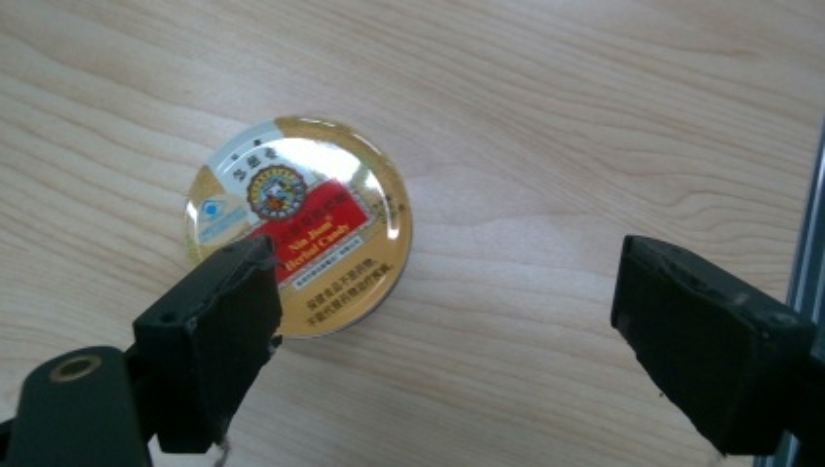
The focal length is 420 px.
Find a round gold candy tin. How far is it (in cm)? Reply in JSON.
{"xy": [296, 183], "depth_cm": 13.0}
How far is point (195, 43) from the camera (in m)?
0.158
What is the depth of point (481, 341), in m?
0.153
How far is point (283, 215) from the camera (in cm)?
12.8
